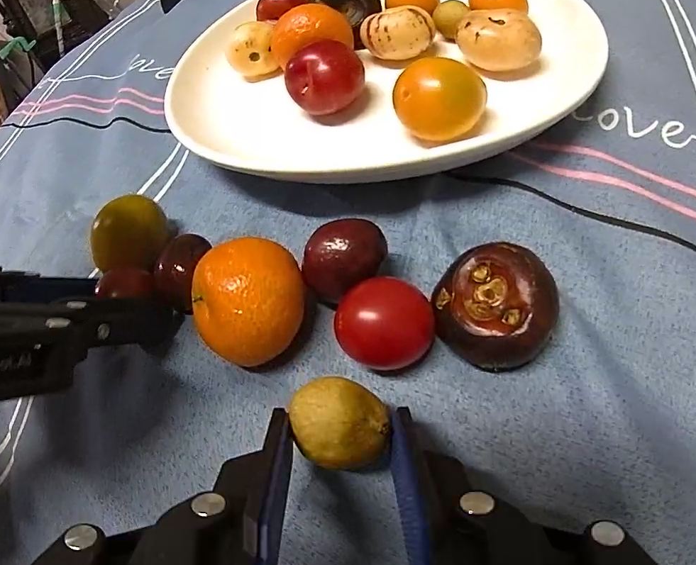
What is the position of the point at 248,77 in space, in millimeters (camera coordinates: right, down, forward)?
(-64, -134, 257)

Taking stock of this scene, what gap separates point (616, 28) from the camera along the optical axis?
214 millimetres

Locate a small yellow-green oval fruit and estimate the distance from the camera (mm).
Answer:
[340, 434], 104 mm

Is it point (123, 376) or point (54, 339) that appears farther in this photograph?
point (123, 376)

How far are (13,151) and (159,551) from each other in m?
0.463

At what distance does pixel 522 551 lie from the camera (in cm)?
5.9

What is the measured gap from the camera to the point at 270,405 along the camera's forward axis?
146 millimetres

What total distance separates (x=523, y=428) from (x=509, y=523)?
6.1 cm

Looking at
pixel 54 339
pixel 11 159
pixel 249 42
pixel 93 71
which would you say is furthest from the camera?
pixel 93 71

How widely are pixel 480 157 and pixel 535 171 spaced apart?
0.101ft

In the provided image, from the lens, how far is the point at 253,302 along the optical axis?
0.134 meters

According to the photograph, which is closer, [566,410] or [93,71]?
[566,410]

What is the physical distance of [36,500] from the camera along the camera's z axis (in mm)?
144

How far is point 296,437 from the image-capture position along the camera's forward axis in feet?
0.361

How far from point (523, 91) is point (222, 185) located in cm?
16.3

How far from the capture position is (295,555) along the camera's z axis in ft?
0.382

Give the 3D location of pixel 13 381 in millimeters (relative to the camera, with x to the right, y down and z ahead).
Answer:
(-84, 23, 84)

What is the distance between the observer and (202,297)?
0.462ft
